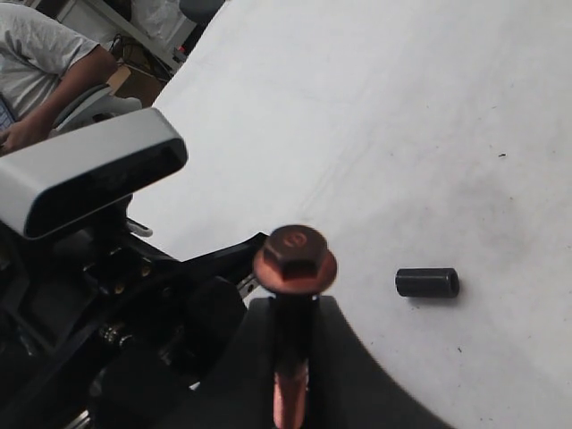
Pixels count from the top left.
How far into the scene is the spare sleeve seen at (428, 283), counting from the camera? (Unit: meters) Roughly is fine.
Approx. 0.26 meters.
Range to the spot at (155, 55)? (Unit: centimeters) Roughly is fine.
Approx. 167 centimeters.
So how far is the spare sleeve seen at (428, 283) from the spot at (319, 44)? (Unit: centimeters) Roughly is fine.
Approx. 30 centimeters.
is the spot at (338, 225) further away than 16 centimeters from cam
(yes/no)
Yes.
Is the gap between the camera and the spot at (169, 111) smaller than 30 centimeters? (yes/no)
No.
